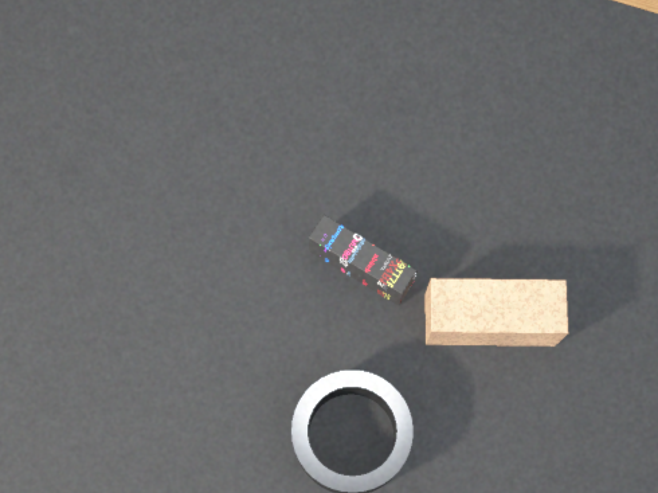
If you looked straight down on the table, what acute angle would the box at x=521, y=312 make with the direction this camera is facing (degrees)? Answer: 89°
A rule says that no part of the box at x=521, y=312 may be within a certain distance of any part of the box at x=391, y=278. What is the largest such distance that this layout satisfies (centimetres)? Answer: 1.5 centimetres
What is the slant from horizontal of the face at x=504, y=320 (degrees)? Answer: 0°
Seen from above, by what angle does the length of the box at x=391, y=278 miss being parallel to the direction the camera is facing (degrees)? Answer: 58°
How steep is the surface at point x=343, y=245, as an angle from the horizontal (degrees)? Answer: 0°
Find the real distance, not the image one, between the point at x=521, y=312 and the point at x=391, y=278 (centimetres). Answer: 11.6 centimetres
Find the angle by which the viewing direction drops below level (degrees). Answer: 74°
